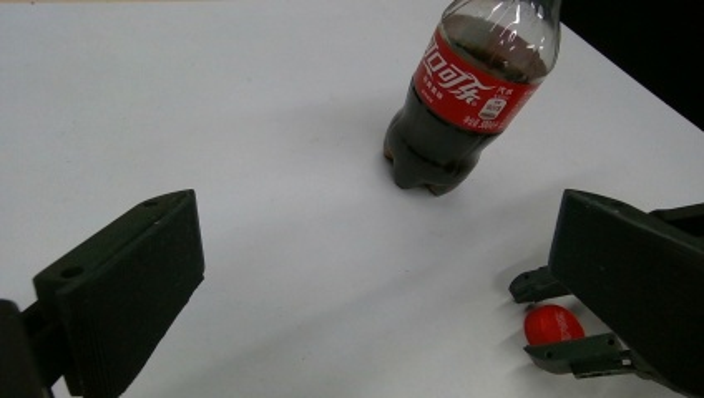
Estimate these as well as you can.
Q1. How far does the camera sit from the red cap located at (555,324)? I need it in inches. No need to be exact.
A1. 8 inches

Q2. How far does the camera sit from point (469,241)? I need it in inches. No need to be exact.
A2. 9 inches

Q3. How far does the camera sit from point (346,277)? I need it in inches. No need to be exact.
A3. 8 inches

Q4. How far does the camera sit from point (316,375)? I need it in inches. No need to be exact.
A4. 6 inches

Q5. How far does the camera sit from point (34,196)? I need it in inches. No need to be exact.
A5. 7 inches

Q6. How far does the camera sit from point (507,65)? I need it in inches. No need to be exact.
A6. 7 inches

